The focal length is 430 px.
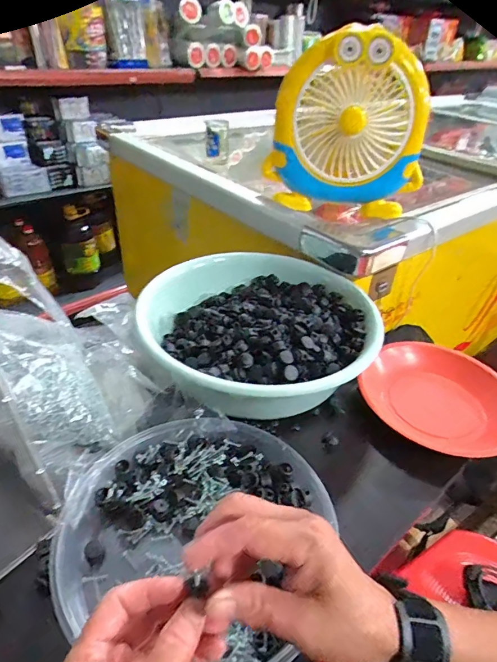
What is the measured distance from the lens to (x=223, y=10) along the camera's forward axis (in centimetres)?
178.2

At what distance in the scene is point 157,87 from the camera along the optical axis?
172.8 cm

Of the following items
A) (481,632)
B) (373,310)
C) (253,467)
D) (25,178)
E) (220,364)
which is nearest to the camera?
(481,632)

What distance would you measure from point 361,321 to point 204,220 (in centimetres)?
49.6

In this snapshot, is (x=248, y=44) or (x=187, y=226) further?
(x=248, y=44)

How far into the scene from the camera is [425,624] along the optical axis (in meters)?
0.253

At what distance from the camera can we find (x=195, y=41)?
1815 millimetres

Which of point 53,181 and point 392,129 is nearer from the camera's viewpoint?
point 392,129

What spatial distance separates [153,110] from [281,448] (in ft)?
5.708

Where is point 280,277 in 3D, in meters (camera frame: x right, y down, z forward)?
(0.050, -0.083, 0.661)

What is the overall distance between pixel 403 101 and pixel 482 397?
0.463 m

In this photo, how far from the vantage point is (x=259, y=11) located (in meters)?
2.321

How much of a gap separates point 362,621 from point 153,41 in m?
2.041

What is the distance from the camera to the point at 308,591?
9.30 inches

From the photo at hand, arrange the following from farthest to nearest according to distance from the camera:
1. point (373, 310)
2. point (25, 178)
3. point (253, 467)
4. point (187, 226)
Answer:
point (25, 178) > point (187, 226) > point (373, 310) > point (253, 467)

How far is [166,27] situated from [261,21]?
0.777 meters

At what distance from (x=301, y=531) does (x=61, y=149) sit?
188.0 centimetres

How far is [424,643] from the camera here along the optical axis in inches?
9.61

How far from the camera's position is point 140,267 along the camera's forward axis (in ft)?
4.266

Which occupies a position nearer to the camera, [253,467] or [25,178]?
[253,467]

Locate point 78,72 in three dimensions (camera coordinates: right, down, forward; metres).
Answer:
(-0.645, -0.983, 1.617)

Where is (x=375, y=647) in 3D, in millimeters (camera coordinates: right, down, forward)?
(70, 176, 236)

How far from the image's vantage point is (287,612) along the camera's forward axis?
0.768 ft
